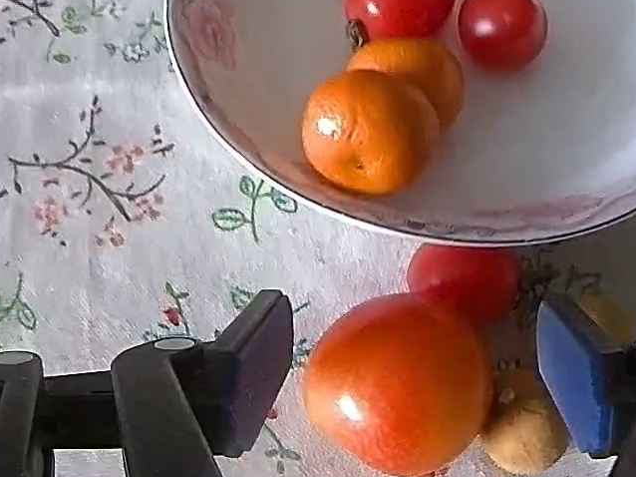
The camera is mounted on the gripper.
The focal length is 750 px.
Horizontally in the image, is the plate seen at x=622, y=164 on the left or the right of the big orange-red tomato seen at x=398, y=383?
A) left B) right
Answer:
B
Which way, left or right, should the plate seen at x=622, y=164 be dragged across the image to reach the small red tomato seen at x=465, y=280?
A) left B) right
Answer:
A
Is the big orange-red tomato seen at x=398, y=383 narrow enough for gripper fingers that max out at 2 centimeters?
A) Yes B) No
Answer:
B
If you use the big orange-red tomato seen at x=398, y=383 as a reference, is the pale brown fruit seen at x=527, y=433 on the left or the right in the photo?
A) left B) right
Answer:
B
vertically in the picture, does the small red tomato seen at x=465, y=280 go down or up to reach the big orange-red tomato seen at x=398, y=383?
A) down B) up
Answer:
A
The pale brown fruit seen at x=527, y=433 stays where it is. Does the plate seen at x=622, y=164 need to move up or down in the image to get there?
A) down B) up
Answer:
A
